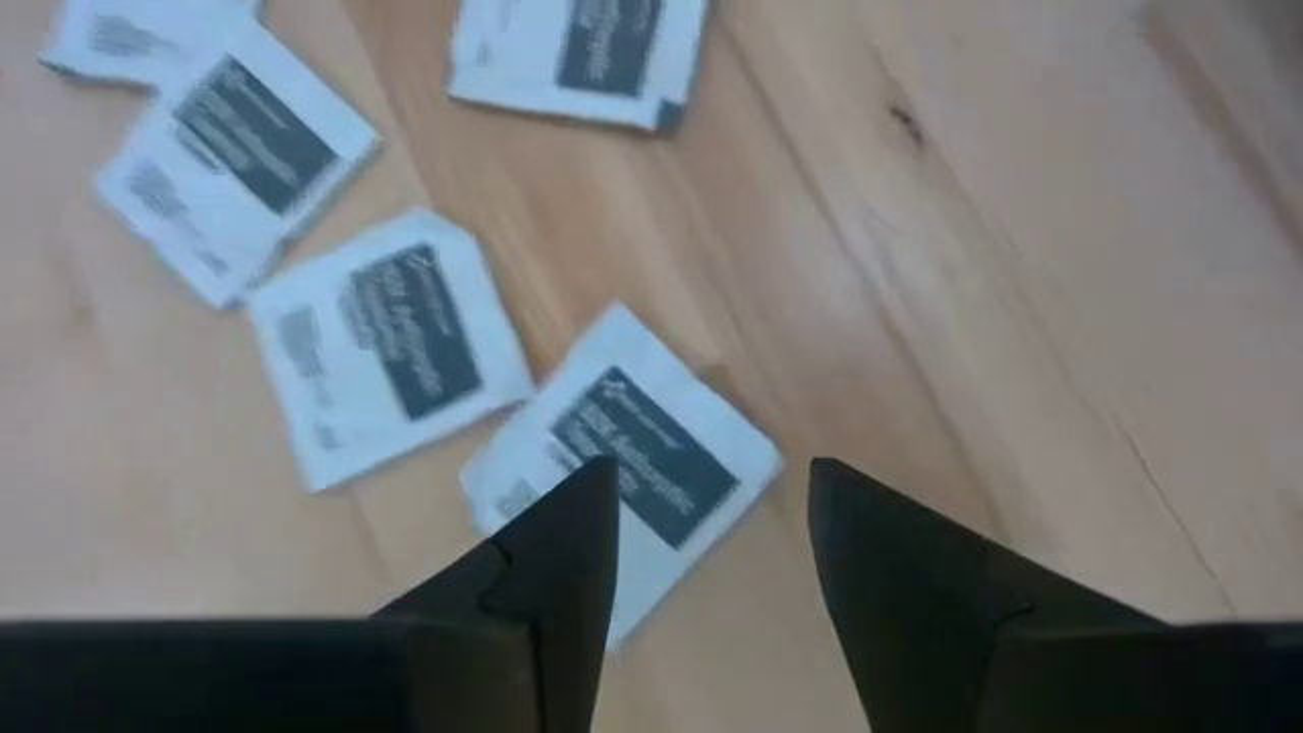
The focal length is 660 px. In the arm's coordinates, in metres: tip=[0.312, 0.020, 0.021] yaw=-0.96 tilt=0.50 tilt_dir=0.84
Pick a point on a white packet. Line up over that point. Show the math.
White packet: pixel (634, 448)
Spot straight below the gripper: (723, 475)
Gap right in the image ≈ -0.018 m
Gap up in the image ≈ 0.005 m
Image right, in the arm's axes = (cos(yaw), sin(yaw)) = (cos(-0.96), sin(-0.96)) = (0.574, -0.819)
Image up, in the arm's axes = (-sin(yaw), cos(yaw)) = (0.819, 0.574)
Move = gap right × image right + gap up × image up = -0.018 × (0.574, -0.819) + 0.005 × (0.819, 0.574) = (-0.006, 0.018) m
Goal = tip + move = (0.312, 0.020) + (-0.006, 0.018) = (0.306, 0.038) m
Distance to move = √((-0.006)² + 0.018²) = 0.019 m
Already lined up (within 0.02 m)? 0.019 < 0.02, so yes
